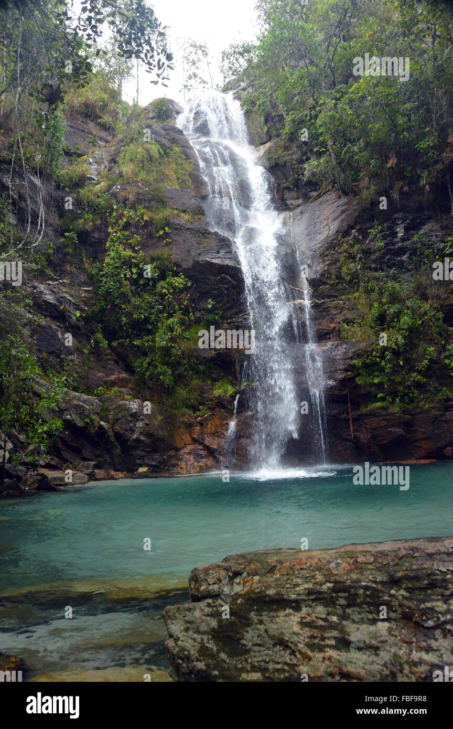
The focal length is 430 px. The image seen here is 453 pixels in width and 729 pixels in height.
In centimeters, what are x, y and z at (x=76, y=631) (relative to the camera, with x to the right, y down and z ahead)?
(-132, 235, 376)

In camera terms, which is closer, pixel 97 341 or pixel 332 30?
pixel 97 341

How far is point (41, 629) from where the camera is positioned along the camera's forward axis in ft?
12.5

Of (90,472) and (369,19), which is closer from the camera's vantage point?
(90,472)

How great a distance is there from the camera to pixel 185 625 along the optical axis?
3.24 meters

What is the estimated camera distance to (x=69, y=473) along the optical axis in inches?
509

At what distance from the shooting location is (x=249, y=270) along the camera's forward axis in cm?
1888

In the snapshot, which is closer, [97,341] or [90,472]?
[90,472]

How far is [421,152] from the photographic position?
17.3 m

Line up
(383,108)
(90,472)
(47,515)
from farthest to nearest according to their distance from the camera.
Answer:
(383,108), (90,472), (47,515)

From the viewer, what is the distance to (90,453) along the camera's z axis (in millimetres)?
14180

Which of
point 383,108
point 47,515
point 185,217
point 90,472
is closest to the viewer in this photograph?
point 47,515

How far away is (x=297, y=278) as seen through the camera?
62.3ft

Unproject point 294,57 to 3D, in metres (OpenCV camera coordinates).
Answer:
(3.75, -16.84, 23.45)

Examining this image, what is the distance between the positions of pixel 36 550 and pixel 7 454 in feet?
19.4

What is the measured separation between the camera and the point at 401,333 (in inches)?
604

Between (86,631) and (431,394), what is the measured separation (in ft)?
44.6

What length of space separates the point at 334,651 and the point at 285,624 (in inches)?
15.2

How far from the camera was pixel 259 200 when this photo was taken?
2431 centimetres

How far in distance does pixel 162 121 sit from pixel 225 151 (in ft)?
17.0

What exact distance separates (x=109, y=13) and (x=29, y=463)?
10995 mm

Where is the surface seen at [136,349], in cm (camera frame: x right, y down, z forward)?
(-378, -65, 1795)

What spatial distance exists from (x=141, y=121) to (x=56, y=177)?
7.99m
